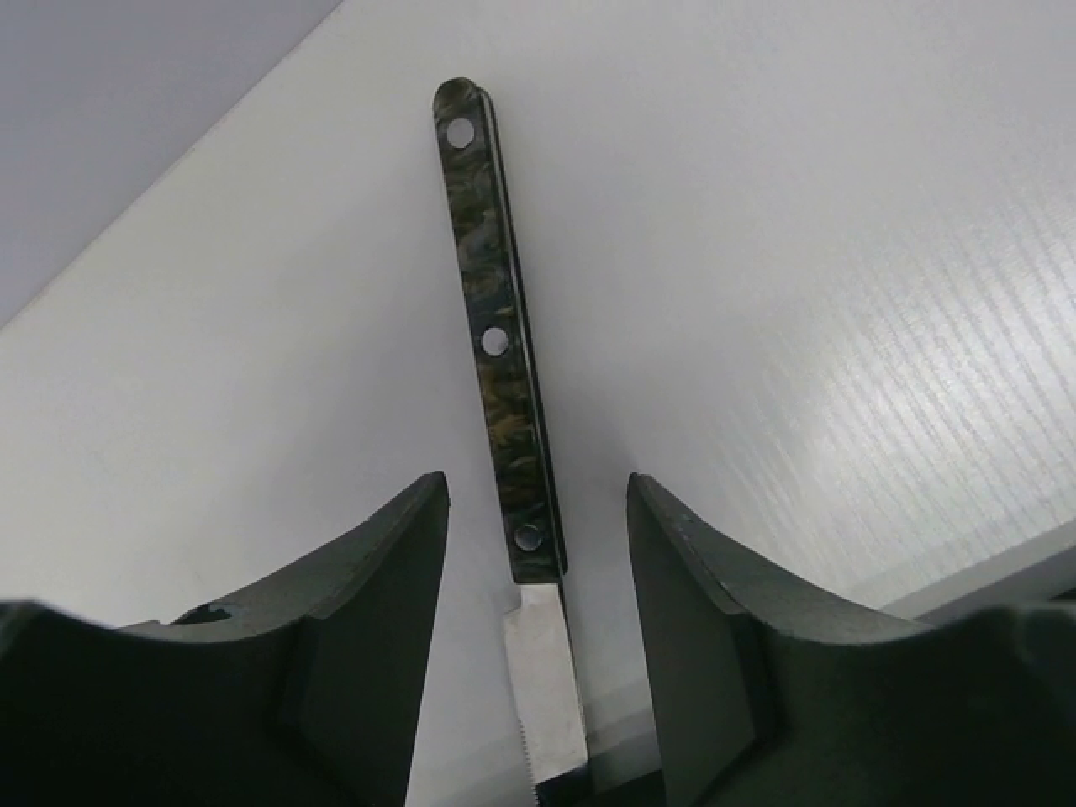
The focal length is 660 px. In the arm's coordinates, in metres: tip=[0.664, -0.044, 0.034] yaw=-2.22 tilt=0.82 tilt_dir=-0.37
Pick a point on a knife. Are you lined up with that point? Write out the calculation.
Knife: pixel (498, 352)
Spot straight below the gripper: (536, 488)
Gap right in the image ≈ -0.009 m
Gap up in the image ≈ 0.031 m
Image right, in the arm's axes = (cos(yaw), sin(yaw)) = (cos(-2.22), sin(-2.22)) = (-0.605, -0.797)
Image up, in the arm's axes = (-sin(yaw), cos(yaw)) = (0.797, -0.605)
Move = gap right × image right + gap up × image up = -0.009 × (-0.605, -0.797) + 0.031 × (0.797, -0.605) = (0.030, -0.012) m
Goal = tip + move = (0.664, -0.044) + (0.030, -0.012) = (0.694, -0.056) m
Distance to move = √(0.030² + (-0.012)²) = 0.032 m
Lined up (within 0.02 m)? 0.032 ≥ 0.02, so no
